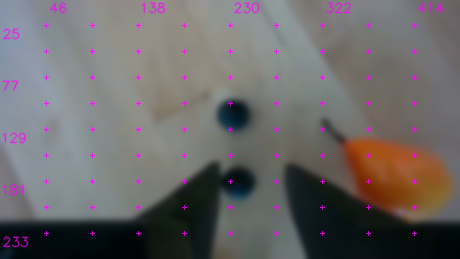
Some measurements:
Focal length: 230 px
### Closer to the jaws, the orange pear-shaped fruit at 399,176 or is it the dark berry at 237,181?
dark berry

